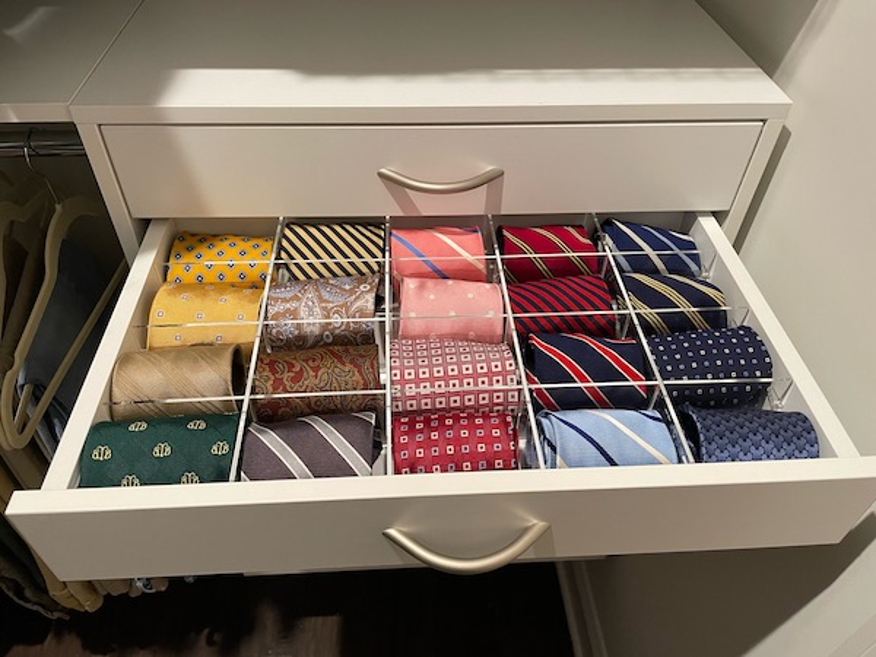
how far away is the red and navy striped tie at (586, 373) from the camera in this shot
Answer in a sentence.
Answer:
From the viewpoint of this photo, the red and navy striped tie at (586, 373) is 737 mm away.
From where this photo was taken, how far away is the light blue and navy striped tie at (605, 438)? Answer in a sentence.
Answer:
The distance between the camera and the light blue and navy striped tie at (605, 438) comes out to 694 mm.
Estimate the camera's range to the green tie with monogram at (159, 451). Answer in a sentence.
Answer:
The camera depth at the green tie with monogram at (159, 451) is 675 mm.
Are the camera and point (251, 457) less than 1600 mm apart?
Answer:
Yes
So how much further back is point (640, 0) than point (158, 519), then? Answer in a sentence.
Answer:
Point (640, 0) sits deeper in the scene than point (158, 519), by 247 mm.
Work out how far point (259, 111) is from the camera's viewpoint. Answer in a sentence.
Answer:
The distance between the lens and point (259, 111) is 740 mm.
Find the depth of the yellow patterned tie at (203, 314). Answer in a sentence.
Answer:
From the look of it, the yellow patterned tie at (203, 314) is 771 mm from the camera.
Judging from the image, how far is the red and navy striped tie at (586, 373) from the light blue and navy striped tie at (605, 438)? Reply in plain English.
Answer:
Straight-line distance, the red and navy striped tie at (586, 373) to the light blue and navy striped tie at (605, 438): 60 mm.
